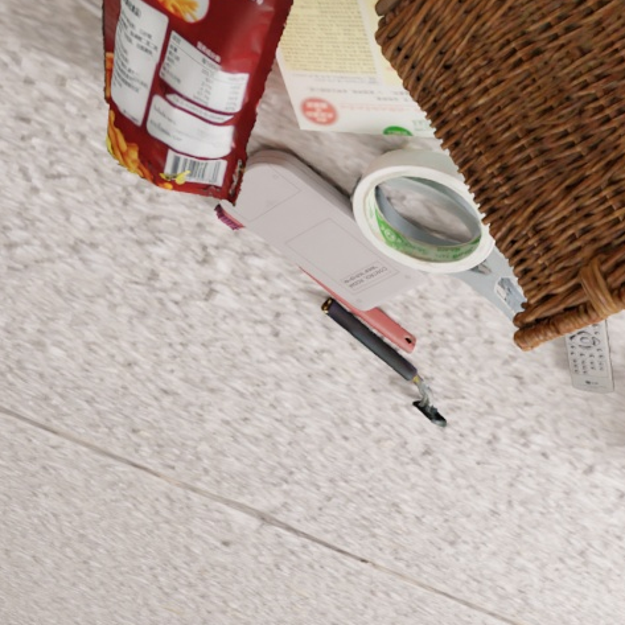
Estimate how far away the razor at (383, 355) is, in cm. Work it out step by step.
Opposite edges: (328, 298), (446, 422)
True size across the view ≈ 13.3 cm
Size in pixels = √((446 − 328)² + (422 − 298)²) = 171 px
Focal length ≈ 1210 px
Depth = focal length × true size / size in pixels = 1210 × 13.3 / 171 = 94.1 cm
